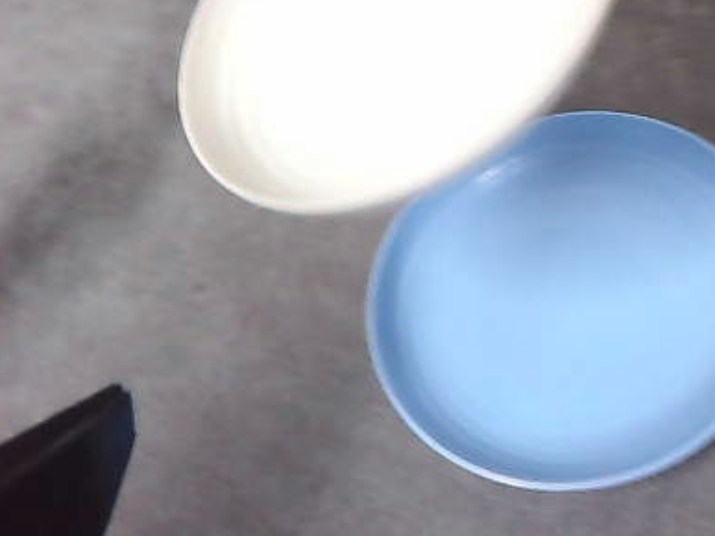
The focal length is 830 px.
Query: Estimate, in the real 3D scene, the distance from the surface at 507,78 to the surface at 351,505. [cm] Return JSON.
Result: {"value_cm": 21.9}
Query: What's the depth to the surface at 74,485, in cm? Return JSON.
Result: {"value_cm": 11.2}
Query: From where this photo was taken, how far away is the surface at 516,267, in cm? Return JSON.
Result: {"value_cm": 42.9}
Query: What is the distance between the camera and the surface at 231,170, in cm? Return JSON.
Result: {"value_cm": 34.9}
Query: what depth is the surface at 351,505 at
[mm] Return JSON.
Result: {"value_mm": 412}
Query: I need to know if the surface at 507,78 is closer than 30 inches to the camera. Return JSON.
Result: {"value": true}
